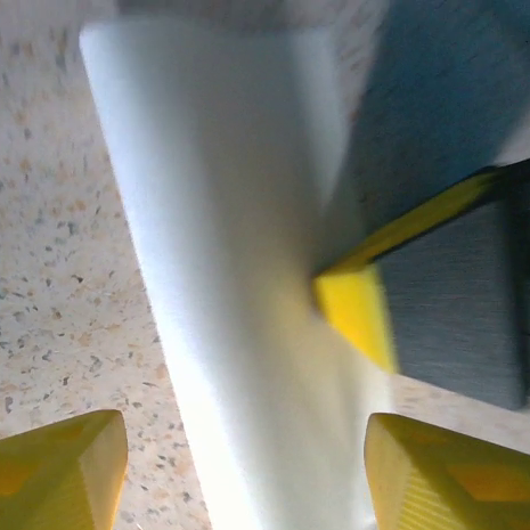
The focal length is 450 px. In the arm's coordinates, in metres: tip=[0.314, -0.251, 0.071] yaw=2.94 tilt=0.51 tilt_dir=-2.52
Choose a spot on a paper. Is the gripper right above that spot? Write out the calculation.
Paper: at (238, 286)
Going straight down, the gripper lands at: (183, 359)
Gap right in the image ≈ 0.019 m
Gap up in the image ≈ 0.024 m
Image right, in the arm's axes = (cos(yaw), sin(yaw)) = (cos(2.94), sin(2.94)) = (-0.980, 0.200)
Image up, in the arm's axes = (-sin(yaw), cos(yaw)) = (-0.200, -0.980)
Move = gap right × image right + gap up × image up = 0.019 × (-0.980, 0.200) + 0.024 × (-0.200, -0.980) = (-0.023, -0.020) m
Target = tip + move = (0.314, -0.251) + (-0.023, -0.020) = (0.291, -0.271) m
Length of the move = √((-0.023)² + (-0.020)²) = 0.030 m
Lined up (within 0.02 m)? 0.030 ≥ 0.02, so no
